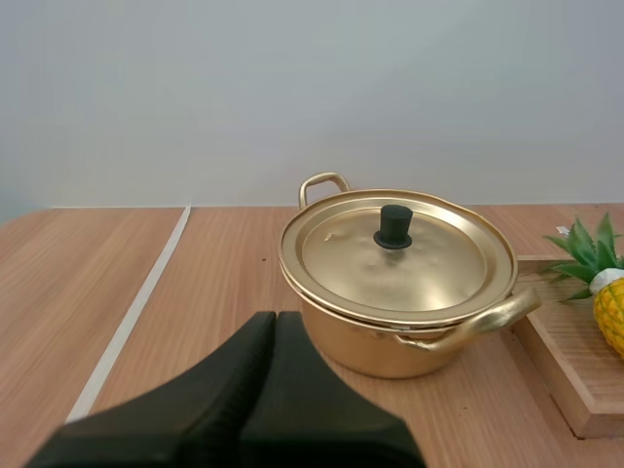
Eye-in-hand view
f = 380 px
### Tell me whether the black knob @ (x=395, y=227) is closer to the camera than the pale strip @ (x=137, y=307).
yes

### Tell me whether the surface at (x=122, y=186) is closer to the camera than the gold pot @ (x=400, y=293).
no

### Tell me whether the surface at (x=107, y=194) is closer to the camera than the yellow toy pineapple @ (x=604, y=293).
no

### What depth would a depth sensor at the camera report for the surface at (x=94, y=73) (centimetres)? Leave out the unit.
40.3

